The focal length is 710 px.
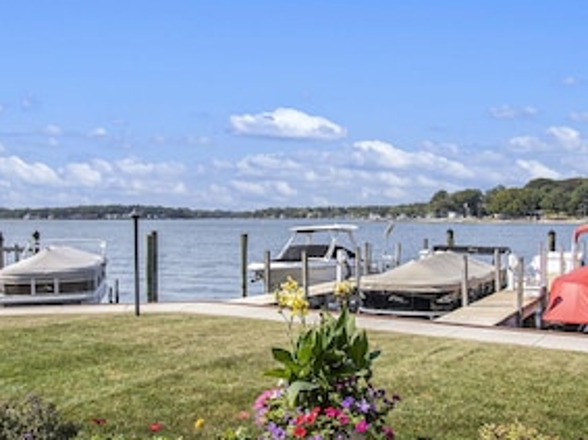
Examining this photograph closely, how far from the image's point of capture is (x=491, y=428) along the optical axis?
18.4 feet

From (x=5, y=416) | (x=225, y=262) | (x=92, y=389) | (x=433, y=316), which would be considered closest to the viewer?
(x=5, y=416)

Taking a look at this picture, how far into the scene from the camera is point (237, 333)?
12489 mm

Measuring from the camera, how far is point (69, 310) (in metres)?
16.5

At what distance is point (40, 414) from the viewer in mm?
5446

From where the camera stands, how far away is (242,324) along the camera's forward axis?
13.5 m

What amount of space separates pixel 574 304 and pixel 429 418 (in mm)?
9567

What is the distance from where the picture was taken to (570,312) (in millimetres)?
15287

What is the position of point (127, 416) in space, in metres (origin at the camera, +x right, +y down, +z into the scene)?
(-1.69, 2.02, 7.35)

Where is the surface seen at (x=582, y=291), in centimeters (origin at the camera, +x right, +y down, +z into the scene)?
(639, 159, 1538)

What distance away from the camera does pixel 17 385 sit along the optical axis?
29.0ft

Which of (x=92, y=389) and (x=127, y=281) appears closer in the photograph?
(x=92, y=389)

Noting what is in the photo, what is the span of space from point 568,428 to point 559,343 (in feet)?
16.5

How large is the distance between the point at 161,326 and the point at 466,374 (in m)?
6.30

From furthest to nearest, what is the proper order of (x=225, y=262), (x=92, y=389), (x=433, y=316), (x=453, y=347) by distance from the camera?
1. (x=225, y=262)
2. (x=433, y=316)
3. (x=453, y=347)
4. (x=92, y=389)

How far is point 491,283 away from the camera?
2206 cm

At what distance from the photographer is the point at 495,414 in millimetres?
7181

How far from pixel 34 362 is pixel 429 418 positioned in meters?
5.92

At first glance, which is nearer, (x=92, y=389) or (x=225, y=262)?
(x=92, y=389)

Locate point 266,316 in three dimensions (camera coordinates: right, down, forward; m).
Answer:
(-0.53, 1.98, 14.53)

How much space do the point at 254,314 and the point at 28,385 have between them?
651cm

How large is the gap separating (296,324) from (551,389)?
5543 millimetres
